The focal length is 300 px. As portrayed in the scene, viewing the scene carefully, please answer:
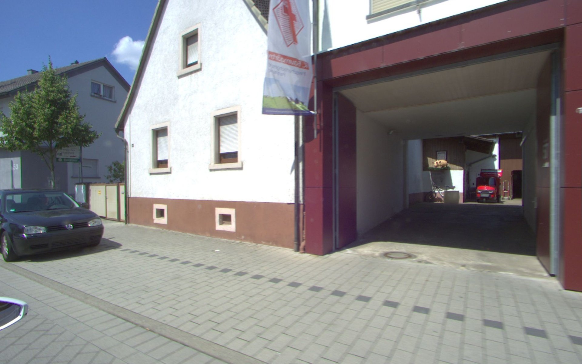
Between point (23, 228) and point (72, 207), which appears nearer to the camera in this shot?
point (23, 228)

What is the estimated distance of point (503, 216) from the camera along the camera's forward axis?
11.6 meters

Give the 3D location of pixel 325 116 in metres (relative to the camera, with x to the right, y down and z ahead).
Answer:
(0.71, -1.42, 6.20)

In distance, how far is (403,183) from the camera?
1376cm

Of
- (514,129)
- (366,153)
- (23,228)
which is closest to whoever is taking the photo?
(23,228)

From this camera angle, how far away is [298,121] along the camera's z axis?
6476 mm

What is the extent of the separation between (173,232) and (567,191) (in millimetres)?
9105

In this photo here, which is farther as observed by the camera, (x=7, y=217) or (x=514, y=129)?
(x=514, y=129)

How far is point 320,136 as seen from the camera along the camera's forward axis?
20.1 feet

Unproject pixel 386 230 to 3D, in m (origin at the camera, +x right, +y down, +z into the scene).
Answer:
(2.97, 1.28, 9.24)

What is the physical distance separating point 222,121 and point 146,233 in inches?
155

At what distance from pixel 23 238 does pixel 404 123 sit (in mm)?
10643

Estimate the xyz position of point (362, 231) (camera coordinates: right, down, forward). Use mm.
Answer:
(1916, 1138, 8068)

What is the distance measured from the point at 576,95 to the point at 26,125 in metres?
17.3

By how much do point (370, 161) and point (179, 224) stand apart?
6.25 meters

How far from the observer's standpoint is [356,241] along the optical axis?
25.4 ft

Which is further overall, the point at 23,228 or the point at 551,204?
the point at 23,228

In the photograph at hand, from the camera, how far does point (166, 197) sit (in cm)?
961

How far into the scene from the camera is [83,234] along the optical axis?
662 cm

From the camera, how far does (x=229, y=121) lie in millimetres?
8148

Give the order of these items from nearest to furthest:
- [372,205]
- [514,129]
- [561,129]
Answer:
[561,129] < [372,205] < [514,129]

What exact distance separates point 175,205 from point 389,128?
7.98 metres

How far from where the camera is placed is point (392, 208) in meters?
11.9
